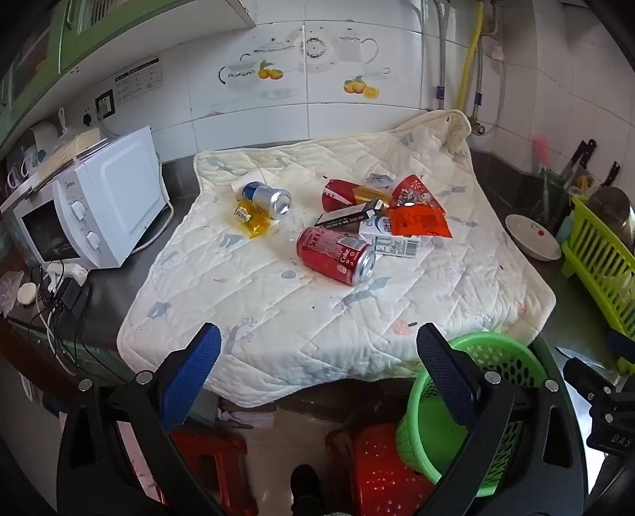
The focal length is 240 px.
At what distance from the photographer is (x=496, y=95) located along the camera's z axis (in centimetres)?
51.1

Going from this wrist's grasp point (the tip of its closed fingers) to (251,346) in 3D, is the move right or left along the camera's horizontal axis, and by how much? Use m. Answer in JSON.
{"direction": "left", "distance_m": 0.089}

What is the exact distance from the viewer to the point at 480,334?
31.9cm

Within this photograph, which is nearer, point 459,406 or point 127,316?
point 459,406

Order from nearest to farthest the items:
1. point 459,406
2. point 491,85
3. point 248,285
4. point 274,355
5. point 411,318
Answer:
point 459,406 → point 274,355 → point 411,318 → point 248,285 → point 491,85

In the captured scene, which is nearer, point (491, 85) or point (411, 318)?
point (411, 318)

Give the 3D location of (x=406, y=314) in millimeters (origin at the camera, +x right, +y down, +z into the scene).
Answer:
(122, 81, 324)

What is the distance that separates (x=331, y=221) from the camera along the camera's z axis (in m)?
0.45

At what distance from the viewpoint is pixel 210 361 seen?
0.310 feet

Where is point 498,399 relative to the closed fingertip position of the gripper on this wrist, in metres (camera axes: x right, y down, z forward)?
(0.055, 0.009, -0.080)

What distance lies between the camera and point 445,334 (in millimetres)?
311

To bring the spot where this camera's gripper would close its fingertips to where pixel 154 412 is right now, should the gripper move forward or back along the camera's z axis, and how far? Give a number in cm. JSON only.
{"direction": "back", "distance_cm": 8.2}

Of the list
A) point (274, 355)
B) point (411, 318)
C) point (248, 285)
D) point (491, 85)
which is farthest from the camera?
point (491, 85)

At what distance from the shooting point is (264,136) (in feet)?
1.98

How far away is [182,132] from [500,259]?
0.85 m

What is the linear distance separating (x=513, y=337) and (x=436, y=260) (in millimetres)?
207

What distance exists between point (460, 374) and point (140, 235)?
63.2 cm

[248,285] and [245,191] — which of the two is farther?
[245,191]

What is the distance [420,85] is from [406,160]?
25.8 centimetres

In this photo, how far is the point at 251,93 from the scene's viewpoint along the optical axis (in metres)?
0.52

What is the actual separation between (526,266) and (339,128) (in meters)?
0.58

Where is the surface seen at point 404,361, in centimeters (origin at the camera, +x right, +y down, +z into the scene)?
(12.6, 15.6, 32.5)

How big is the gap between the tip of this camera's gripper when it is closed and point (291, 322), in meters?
0.20

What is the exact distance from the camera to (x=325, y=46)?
454 millimetres

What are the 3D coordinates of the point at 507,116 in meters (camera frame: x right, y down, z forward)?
(0.618, -0.460, 0.523)

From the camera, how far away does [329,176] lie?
63.2cm

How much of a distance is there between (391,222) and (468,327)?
219 mm
